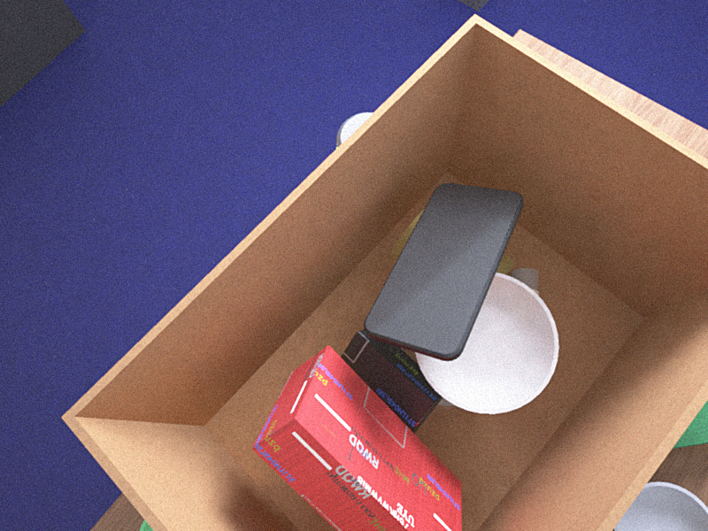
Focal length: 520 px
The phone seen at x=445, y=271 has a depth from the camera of 37.5 centimeters.
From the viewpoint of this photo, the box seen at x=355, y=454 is 34.7 centimeters away.
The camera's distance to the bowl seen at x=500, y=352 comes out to 41.7 centimeters.
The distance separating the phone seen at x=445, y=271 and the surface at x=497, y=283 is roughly 6.6 centimeters.
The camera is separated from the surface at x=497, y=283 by 41.8 centimeters.
